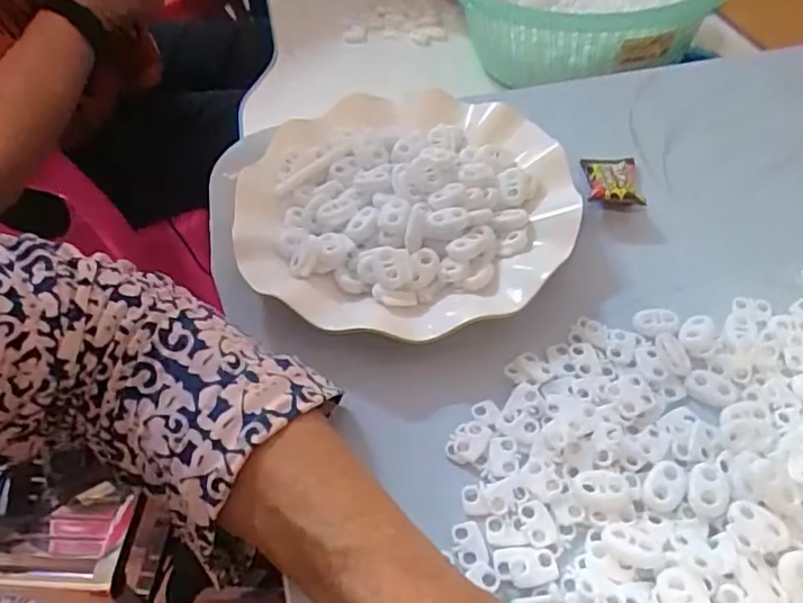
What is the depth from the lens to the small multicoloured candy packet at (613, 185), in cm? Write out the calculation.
Edge pixels: (580, 160), (645, 204)
True size across the view ≈ 4.6 cm
Size in the image = √((645 − 580)² + (204 − 160)²) = 78 px
Focal length ≈ 640 px
Depth = focal length × true size ÷ size in the image = 640 × 4.6 ÷ 78 = 37.7 cm
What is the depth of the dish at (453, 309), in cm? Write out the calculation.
Edge pixels: (233, 216), (582, 216)
True size across the view ≈ 19.5 cm
Size in the image = 582 − 233 = 349 px
Depth = focal length × true size ÷ size in the image = 640 × 19.5 ÷ 349 = 35.8 cm
